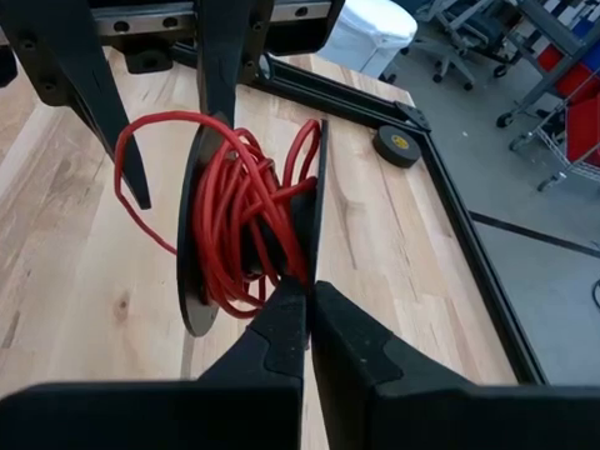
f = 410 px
distance camera the spot at column 460, row 325
Measure in mm. Format: JSON
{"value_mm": 463}

Depth-wise, the spot at column 353, row 25 or the spot at column 400, row 306: which comes first? Format: JSON
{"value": "spot at column 400, row 306"}

Which of the spot at column 446, row 193 and the spot at column 66, row 260 is at the greater distance from the camera? Format: JSON
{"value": "spot at column 446, row 193"}

What's the camera depth reading for the spot at column 329, row 48, in mm? Format: JSON
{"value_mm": 1657}

please estimate depth for the spot at column 259, row 390
Measure in mm. Format: JSON
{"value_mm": 35}

Next, the distance between the spot at column 400, row 306 and the spot at column 259, row 390. Measure in mm. Format: JSON
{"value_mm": 426}

Straight-line distance, the spot at column 66, row 260 to the spot at column 446, row 193, in mm? Format: JSON
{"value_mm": 513}

